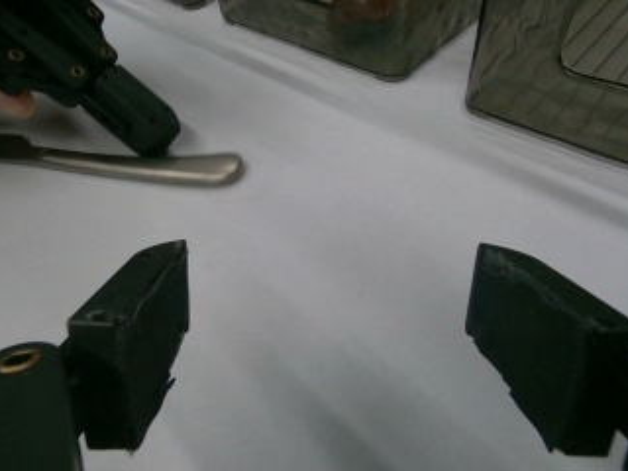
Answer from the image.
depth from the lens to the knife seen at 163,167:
7.8 inches
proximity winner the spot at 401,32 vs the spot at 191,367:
the spot at 191,367
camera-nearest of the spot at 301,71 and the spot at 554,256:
the spot at 554,256
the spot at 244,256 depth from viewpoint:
6.5 inches
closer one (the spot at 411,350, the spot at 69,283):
the spot at 411,350
